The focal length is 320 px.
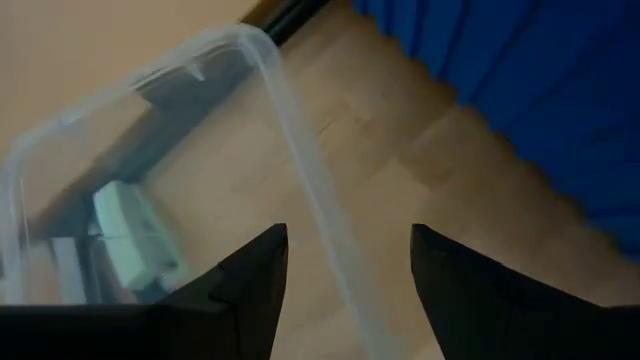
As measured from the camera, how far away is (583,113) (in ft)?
0.495

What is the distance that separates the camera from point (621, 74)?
118 millimetres

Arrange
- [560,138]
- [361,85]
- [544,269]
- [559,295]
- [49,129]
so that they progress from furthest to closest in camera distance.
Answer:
[49,129] → [361,85] → [544,269] → [560,138] → [559,295]

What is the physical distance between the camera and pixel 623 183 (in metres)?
0.166

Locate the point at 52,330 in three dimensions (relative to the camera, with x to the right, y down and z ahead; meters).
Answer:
(-0.029, 0.016, 0.035)

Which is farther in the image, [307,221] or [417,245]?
[307,221]

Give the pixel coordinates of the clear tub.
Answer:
(301, 190)

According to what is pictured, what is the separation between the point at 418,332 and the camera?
0.257 m

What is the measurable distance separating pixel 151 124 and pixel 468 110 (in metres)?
0.327

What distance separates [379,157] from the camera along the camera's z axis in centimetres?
29.0

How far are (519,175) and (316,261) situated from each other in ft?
0.598

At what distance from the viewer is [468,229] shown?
26.1cm

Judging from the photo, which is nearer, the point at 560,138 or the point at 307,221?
the point at 560,138

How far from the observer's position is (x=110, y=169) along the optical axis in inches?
14.24

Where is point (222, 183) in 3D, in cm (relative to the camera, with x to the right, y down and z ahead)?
(-10.0, 0.1, 32.4)

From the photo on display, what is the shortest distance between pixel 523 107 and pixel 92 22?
1.640 ft

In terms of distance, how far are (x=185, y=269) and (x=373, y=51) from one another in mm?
277

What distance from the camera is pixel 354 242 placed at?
28.2 centimetres
